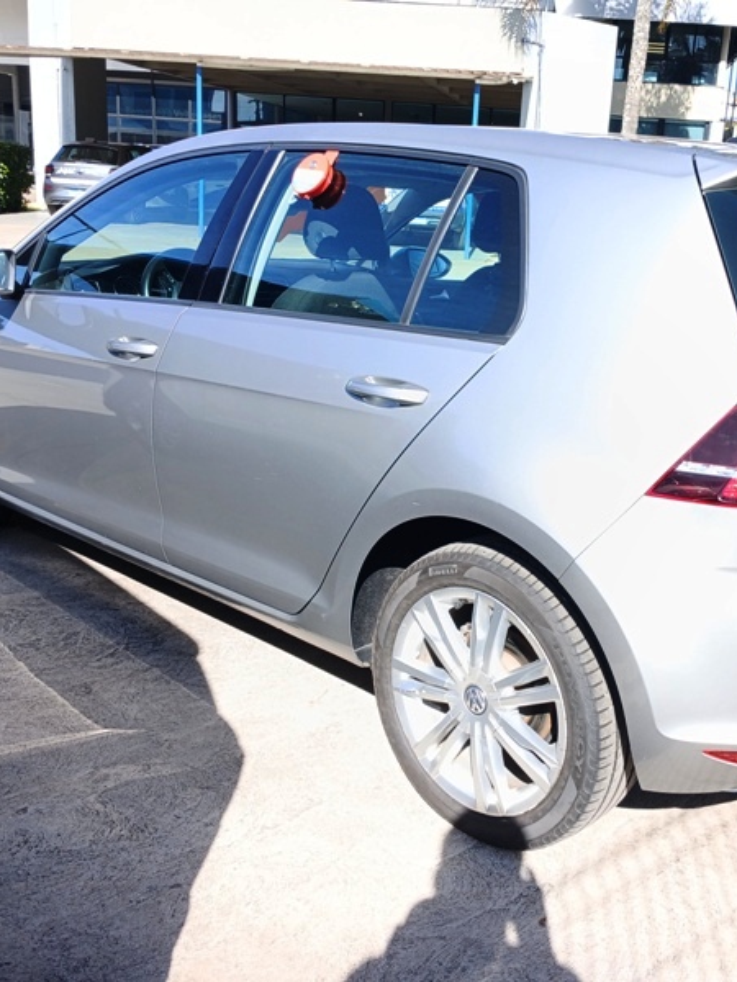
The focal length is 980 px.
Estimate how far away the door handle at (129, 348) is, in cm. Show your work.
Edge pixels: (106, 346), (157, 351)
True span ≈ 12.9 cm
Apparent span = √((157 - 106)² + (351 - 346)²) = 51 px
Distance = focal length · true span / apparent span = 980 · 12.9 / 51 = 247.9 cm
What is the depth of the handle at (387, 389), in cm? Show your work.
Edge pixels: (345, 386), (427, 398)
True span ≈ 16.1 cm
Apparent span = √((427 - 345)² + (398 - 386)²) = 83 px
Distance = focal length · true span / apparent span = 980 · 16.1 / 83 = 190.1 cm
